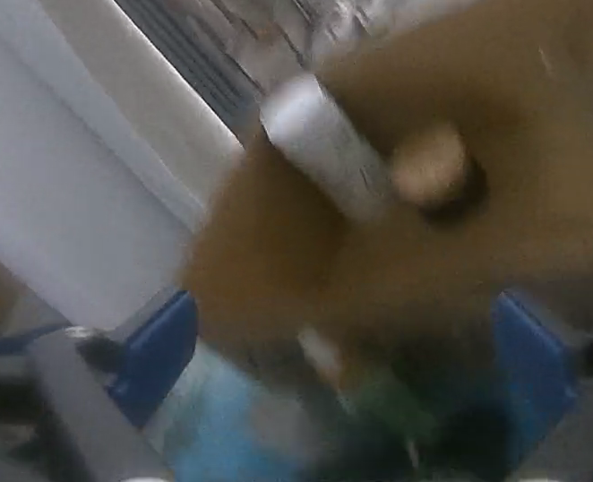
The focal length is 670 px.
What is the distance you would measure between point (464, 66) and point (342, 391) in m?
0.246

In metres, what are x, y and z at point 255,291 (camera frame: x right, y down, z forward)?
(-0.028, 0.035, 0.465)

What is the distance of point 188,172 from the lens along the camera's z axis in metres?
1.373

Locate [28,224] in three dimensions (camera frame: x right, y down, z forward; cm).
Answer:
(-52.0, -2.0, 122.7)

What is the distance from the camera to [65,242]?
1300 millimetres

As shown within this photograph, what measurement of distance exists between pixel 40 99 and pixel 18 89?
54 millimetres

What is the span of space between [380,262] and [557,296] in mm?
238

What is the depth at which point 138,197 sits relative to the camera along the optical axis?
143.5cm

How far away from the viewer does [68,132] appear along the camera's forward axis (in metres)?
1.321

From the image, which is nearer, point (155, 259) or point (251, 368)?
point (251, 368)

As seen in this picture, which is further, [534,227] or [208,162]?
[208,162]

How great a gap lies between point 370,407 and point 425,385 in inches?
1.86

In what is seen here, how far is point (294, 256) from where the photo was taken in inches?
19.70

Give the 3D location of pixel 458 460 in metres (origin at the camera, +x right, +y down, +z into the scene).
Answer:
(0.079, 0.112, 0.318)

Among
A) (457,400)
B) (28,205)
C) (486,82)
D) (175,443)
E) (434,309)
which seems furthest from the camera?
(28,205)

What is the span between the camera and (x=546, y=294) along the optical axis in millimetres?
252

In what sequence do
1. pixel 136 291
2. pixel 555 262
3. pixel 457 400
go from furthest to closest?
pixel 136 291 > pixel 457 400 > pixel 555 262

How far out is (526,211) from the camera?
416mm

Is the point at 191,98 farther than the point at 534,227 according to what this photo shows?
Yes

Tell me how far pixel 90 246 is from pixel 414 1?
1284 millimetres

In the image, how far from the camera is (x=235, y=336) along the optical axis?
1.239ft

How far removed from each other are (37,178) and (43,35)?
0.285 metres

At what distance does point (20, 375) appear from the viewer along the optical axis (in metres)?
0.086
